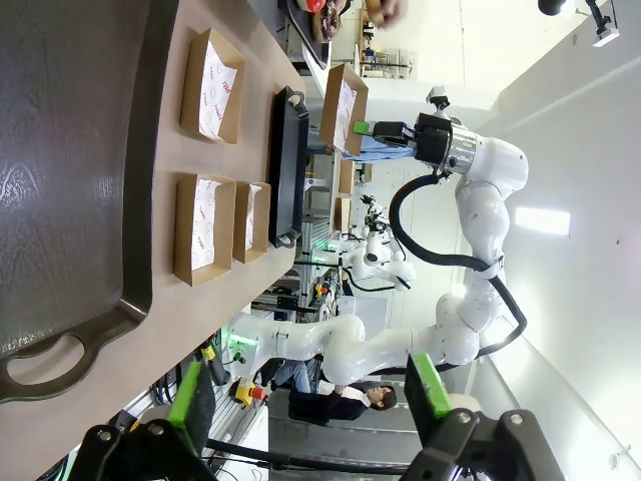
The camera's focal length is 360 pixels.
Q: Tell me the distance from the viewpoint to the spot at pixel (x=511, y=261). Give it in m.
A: ~3.409 m
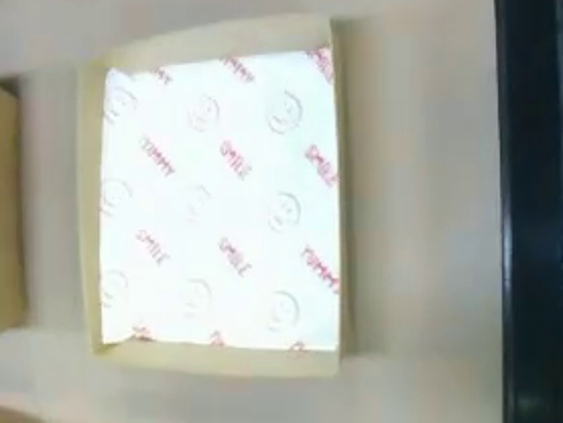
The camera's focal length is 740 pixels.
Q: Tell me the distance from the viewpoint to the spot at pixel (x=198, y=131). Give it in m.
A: ~0.343 m
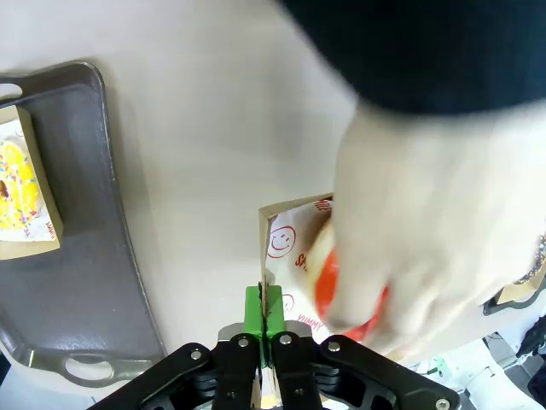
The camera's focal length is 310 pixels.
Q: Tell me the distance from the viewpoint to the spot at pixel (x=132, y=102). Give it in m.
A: ~0.247 m
